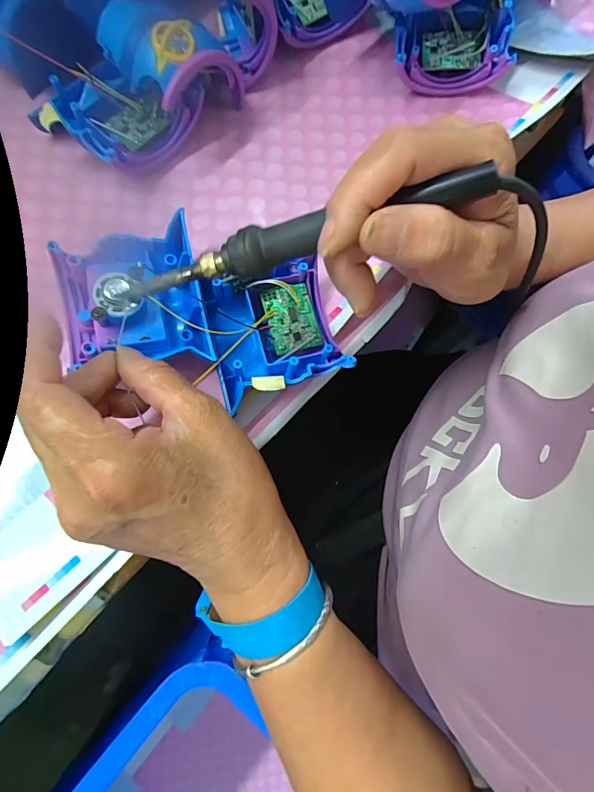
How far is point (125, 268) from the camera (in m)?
0.229
